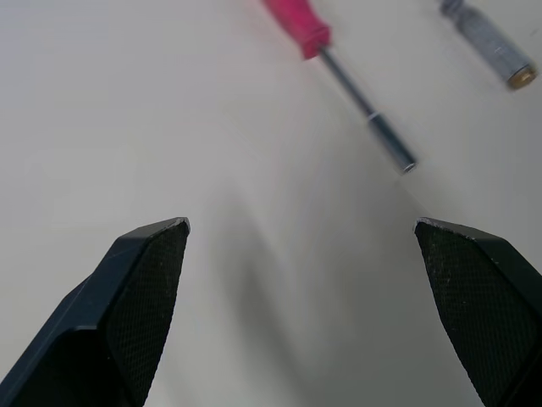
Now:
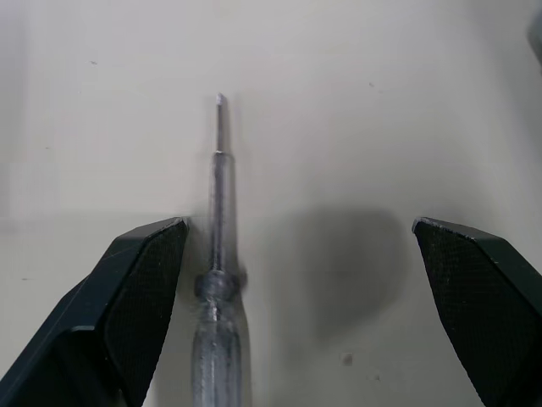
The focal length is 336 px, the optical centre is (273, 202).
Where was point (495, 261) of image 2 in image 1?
on the gripper
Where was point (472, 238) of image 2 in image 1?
on the gripper
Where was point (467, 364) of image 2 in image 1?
on the gripper
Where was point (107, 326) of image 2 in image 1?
on the gripper
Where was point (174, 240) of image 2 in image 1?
on the gripper
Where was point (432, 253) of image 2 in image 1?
on the gripper
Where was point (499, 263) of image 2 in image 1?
on the gripper
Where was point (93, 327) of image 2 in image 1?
on the gripper
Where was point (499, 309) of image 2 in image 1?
on the gripper
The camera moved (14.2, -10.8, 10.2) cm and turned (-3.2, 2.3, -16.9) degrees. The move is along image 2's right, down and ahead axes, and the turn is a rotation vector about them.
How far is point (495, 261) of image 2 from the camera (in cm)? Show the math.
Same point in image 1: it moves with the camera, so can't triangulate
Depth ≈ 6.7 cm
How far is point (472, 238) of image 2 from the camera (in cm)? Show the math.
Same point in image 1: it moves with the camera, so can't triangulate
Depth ≈ 7.4 cm
